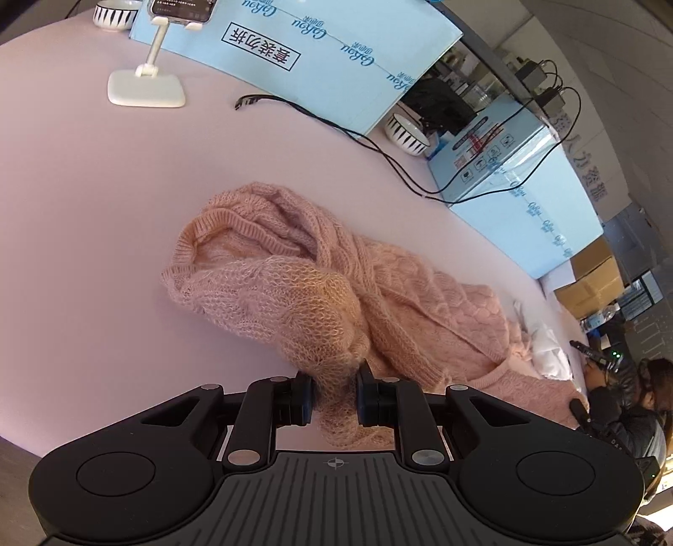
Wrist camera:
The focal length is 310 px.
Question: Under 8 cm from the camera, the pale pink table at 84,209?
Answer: no

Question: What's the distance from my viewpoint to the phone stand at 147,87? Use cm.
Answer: 26.1 cm

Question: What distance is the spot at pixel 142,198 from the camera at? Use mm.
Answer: 208 mm

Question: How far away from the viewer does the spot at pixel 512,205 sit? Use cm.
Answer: 58.9 cm

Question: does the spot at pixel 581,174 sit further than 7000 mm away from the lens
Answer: no

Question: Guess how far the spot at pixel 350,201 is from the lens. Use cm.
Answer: 38.7 cm

